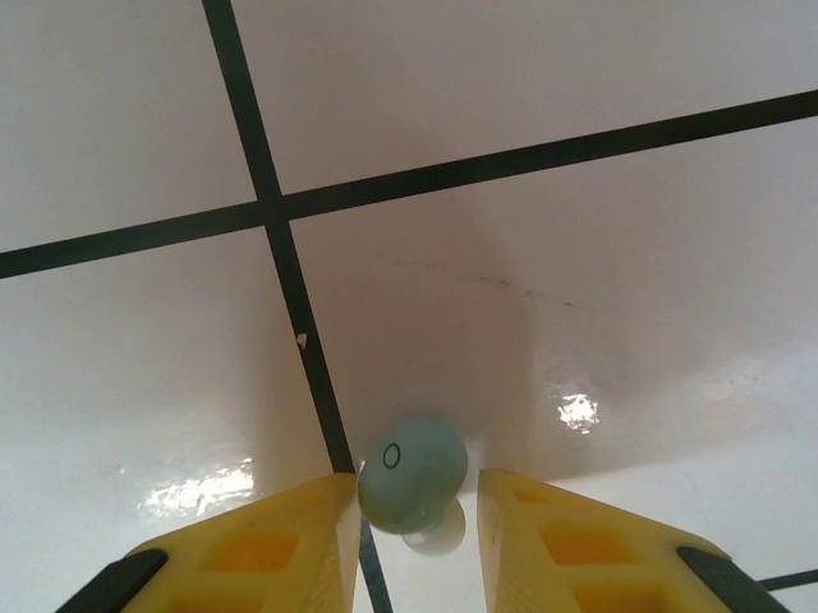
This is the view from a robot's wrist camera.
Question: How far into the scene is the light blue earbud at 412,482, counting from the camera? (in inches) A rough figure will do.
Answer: 3in

